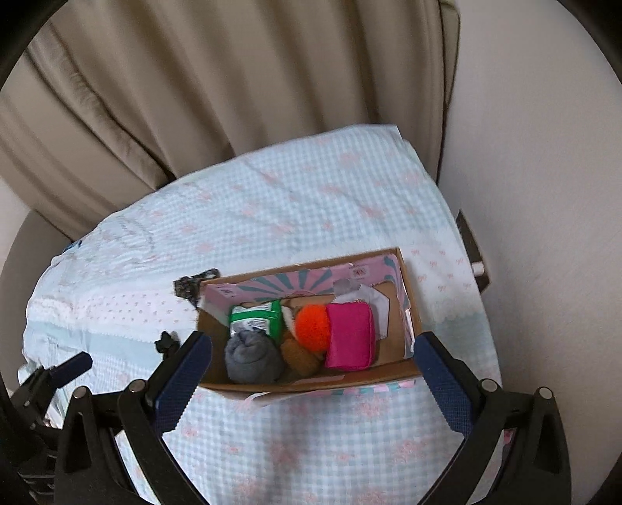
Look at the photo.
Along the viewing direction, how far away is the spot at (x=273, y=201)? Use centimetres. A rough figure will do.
53 centimetres.
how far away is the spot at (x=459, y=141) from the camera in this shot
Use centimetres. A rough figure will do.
54 centimetres.
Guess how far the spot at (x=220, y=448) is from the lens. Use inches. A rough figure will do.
12 inches.
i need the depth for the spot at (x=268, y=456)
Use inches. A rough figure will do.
11 inches.
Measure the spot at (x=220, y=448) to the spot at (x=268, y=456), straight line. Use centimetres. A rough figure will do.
9 centimetres.
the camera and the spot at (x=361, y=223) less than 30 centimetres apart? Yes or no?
No.
